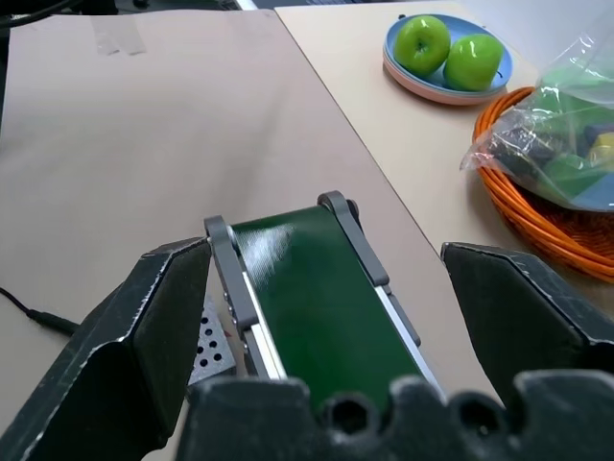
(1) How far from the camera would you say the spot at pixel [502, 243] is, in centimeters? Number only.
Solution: 38.0
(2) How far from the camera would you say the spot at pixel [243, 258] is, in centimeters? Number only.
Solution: 26.7
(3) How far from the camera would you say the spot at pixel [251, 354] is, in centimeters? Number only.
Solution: 22.8
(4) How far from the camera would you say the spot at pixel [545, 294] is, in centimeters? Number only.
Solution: 6.5
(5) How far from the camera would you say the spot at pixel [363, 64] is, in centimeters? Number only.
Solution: 56.6
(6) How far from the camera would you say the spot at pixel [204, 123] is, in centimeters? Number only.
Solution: 43.2
